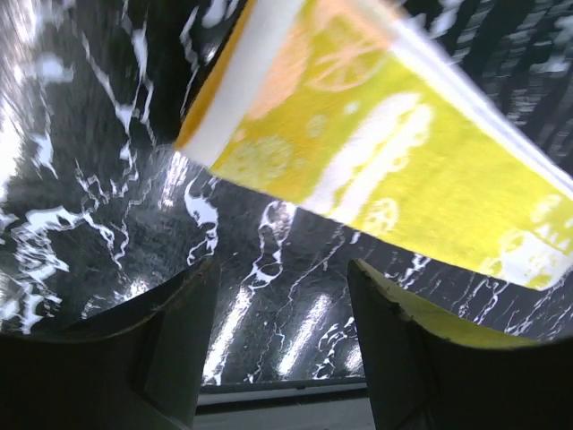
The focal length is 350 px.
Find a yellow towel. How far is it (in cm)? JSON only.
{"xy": [327, 109], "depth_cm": 20.3}
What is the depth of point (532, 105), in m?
0.277
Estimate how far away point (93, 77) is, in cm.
16.0
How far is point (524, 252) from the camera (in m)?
0.385
